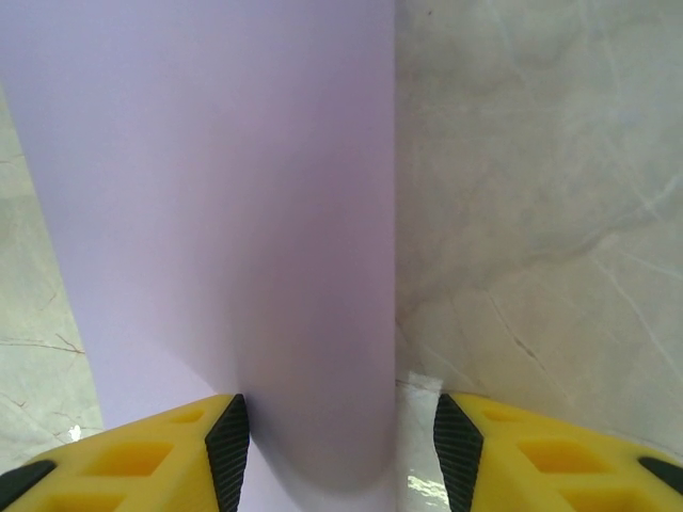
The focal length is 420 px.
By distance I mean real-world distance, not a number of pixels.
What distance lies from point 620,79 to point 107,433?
0.331 feet

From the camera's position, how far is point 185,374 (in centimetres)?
10.8

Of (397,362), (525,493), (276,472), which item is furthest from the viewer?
(276,472)

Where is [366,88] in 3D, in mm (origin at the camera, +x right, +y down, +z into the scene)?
(5, -29, 72)

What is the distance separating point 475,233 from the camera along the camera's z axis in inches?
2.99

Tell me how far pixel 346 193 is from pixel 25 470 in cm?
6.7

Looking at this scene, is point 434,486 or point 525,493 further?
point 434,486

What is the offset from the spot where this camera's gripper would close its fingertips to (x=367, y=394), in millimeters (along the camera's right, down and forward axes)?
(5, -4, 1)

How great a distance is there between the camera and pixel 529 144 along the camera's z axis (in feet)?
0.225

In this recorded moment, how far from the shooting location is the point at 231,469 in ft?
0.269

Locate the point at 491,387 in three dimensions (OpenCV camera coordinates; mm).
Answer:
(32, 27, 86)

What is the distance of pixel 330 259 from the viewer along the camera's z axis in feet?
0.279

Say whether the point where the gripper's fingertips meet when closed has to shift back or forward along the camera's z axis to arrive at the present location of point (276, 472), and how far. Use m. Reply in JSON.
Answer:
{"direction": "forward", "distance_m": 0.018}

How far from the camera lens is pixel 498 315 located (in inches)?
3.15

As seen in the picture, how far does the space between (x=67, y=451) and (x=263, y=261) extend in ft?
0.154

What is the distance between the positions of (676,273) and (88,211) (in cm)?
12.1

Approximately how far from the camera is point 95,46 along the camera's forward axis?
84 millimetres

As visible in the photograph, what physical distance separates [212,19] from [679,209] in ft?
0.280

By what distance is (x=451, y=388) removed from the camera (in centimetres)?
8.8

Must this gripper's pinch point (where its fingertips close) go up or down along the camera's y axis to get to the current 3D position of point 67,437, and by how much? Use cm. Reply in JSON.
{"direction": "down", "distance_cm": 2.3}

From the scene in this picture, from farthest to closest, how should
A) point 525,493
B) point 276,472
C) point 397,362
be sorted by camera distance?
point 276,472, point 397,362, point 525,493

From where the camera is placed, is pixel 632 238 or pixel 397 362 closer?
pixel 632 238

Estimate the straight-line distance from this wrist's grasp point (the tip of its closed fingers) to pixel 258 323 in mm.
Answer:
28

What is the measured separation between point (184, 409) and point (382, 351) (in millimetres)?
41

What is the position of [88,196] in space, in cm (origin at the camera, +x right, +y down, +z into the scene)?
(-5.8, -1.4, 9.8)

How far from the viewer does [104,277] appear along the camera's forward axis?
0.105 metres

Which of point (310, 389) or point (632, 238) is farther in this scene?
point (310, 389)
